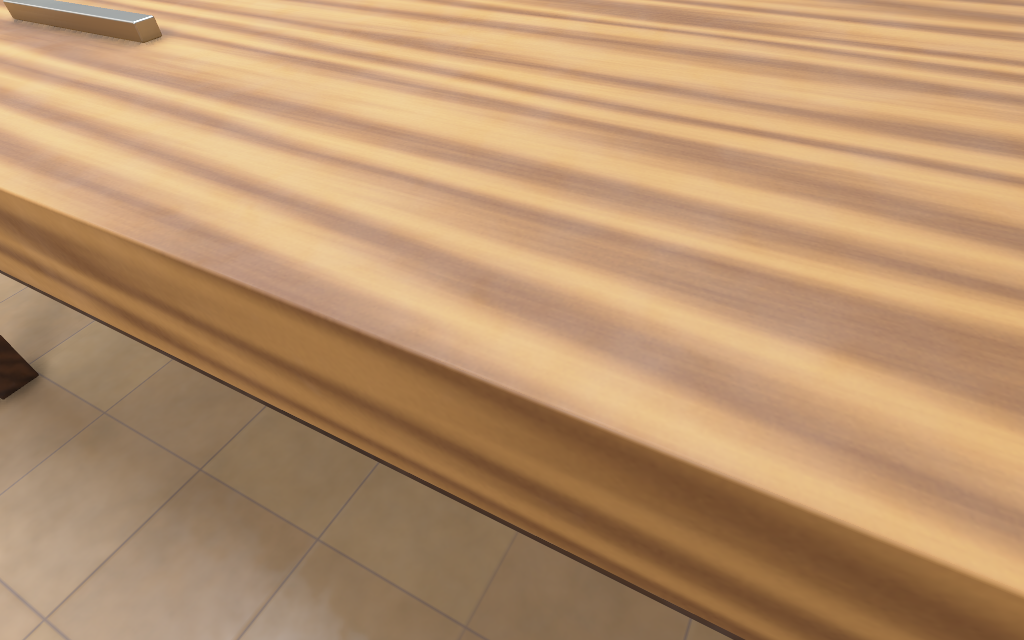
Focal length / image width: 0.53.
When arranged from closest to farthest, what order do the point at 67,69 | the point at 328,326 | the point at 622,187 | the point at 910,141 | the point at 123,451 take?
the point at 328,326 < the point at 622,187 < the point at 910,141 < the point at 67,69 < the point at 123,451

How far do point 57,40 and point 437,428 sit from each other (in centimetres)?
53.4

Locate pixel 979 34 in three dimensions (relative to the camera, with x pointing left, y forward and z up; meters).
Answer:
(-0.336, 0.401, 0.205)

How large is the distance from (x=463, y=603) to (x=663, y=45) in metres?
0.819

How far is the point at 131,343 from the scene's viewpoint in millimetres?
1335

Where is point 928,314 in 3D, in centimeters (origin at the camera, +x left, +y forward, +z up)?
(-15.1, 20.2, 0.2)

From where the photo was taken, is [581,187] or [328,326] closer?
[328,326]

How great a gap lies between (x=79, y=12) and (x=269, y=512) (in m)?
0.804

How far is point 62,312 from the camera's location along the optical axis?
1428 mm

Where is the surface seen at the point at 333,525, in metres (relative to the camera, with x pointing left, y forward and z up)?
(0.313, 0.981, -0.361)

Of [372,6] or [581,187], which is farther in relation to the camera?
[372,6]

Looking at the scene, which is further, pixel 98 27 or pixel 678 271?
pixel 98 27

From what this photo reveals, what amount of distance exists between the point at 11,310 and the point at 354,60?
5.139ft

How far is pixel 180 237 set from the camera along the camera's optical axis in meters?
0.259

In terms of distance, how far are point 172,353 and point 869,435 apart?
0.358 meters

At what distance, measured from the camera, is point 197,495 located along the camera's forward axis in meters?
1.035

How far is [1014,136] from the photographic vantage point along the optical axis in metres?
0.293

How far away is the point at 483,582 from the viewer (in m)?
0.900

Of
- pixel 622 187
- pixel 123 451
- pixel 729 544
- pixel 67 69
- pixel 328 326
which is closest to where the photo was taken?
pixel 729 544

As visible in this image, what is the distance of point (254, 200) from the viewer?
28.0cm

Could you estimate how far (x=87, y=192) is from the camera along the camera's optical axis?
0.293m

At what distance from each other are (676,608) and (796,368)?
177 millimetres

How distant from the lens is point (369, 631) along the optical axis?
0.855 metres
